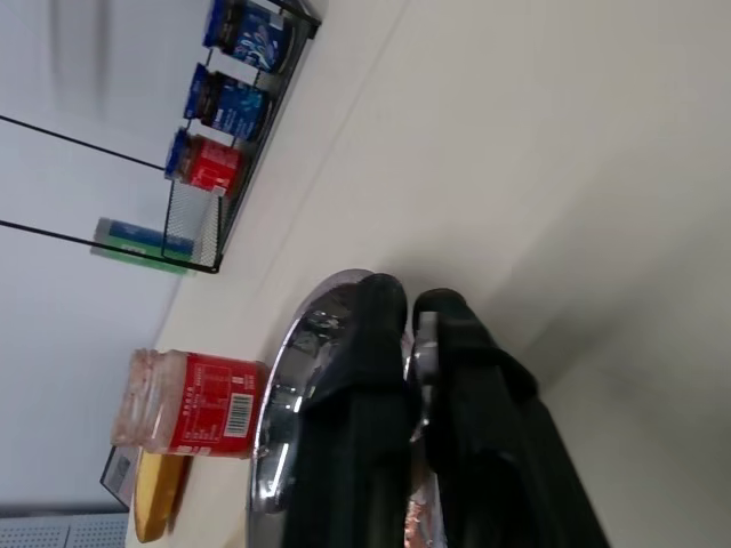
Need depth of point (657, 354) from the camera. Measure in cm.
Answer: 9.0 cm.
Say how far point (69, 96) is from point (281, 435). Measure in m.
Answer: 0.602 m.
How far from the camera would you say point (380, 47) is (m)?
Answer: 0.253 m.
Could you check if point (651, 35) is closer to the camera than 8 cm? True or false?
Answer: False.
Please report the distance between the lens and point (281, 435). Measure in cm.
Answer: 21.4 cm.
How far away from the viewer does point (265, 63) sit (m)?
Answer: 0.450 m.
